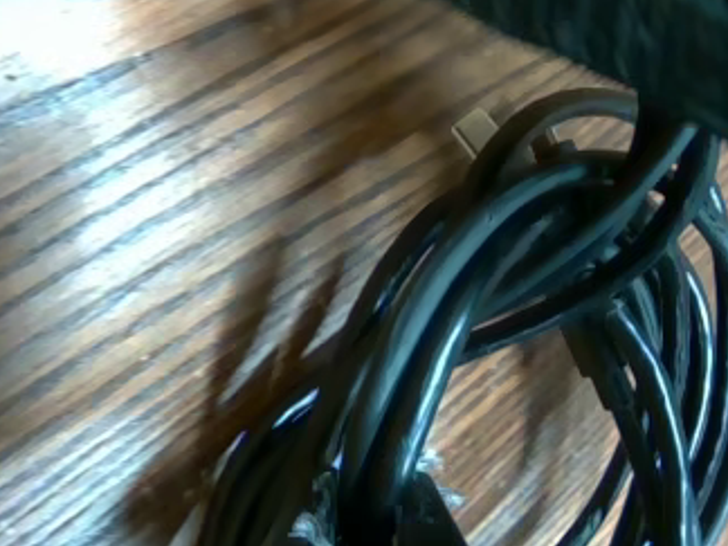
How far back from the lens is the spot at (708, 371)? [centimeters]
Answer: 15.1
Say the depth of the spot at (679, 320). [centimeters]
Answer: 14.6
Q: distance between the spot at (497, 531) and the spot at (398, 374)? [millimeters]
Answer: 79
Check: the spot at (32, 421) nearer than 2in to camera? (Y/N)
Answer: N.
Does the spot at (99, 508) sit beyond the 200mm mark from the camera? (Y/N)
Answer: N.
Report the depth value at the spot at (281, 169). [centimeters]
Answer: 12.3
